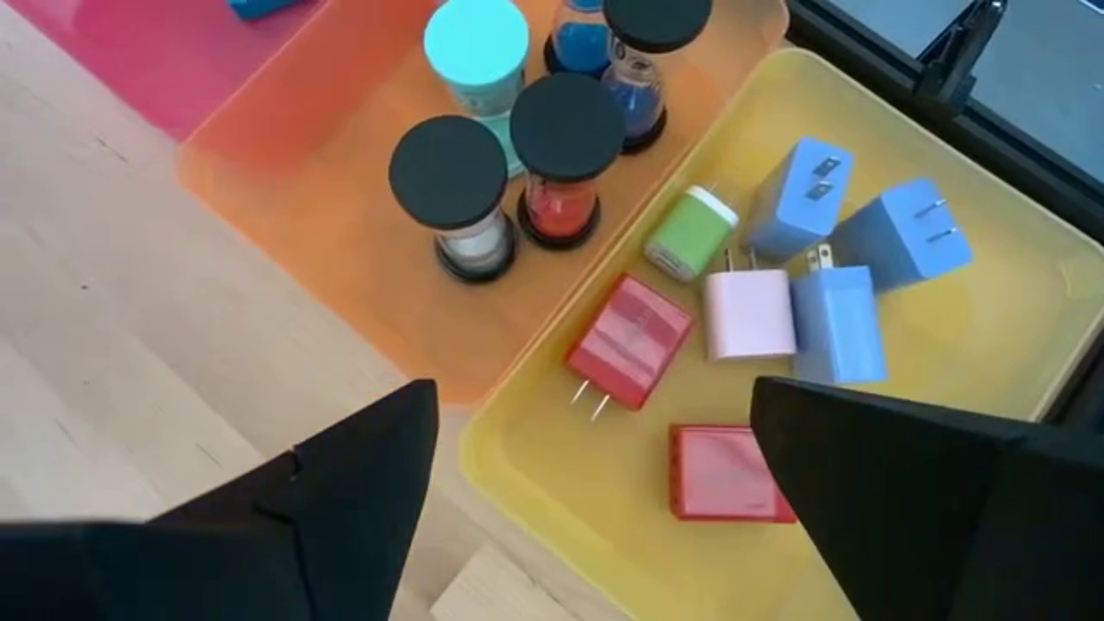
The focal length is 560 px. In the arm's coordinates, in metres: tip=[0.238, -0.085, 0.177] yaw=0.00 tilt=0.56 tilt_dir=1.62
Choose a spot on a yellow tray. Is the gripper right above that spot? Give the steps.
Yellow tray: pixel (966, 206)
Where the gripper would land: (579, 418)
Error right in the image ≈ 0.190 m
Error up in the image ≈ 0.104 m
Image right, in the arm's axes = (cos(yaw), sin(yaw)) = (cos(0.00), sin(0.00)) = (1.000, 0.000)
Image up, in the arm's axes = (-sin(yaw), cos(yaw)) = (0.000, 1.000)
Move = error right × image right + error up × image up = 0.190 × (1.000, 0.000) + 0.104 × (0.000, 1.000) = (0.190, 0.104) m
Goal = tip + move = (0.238, -0.085) + (0.190, 0.104) = (0.428, 0.019) m
Length of the move = √(0.190² + 0.104²) = 0.217 m
Lined up (within 0.02 m)? 0.217 ≥ 0.02, so no
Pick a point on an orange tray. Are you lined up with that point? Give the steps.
Orange tray: pixel (259, 147)
Where the gripper would land: (579, 418)
Error right in the image ≈ -0.168 m
Error up in the image ≈ 0.137 m
Image right, in the arm's axes = (cos(yaw), sin(yaw)) = (cos(0.00), sin(0.00)) = (1.000, 0.000)
Image up, in the arm's axes = (-sin(yaw), cos(yaw)) = (0.000, 1.000)
Move = error right × image right + error up × image up = -0.168 × (1.000, 0.000) + 0.137 × (0.000, 1.000) = (-0.168, 0.137) m
Goal = tip + move = (0.238, -0.085) + (-0.168, 0.137) = (0.070, 0.052) m
Length of the move = √((-0.168)² + 0.137²) = 0.217 m
Lined up (within 0.02 m)? 0.217 ≥ 0.02, so no
